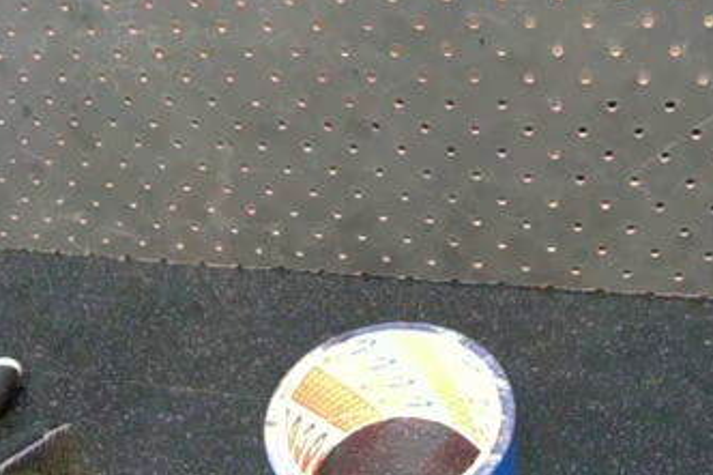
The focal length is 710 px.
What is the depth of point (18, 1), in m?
0.376
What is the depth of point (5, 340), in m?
0.379
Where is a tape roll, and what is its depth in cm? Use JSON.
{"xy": [394, 372], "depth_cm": 28.7}
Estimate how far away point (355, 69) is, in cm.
35.0
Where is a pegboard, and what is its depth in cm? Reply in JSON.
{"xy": [684, 61], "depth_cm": 31.2}
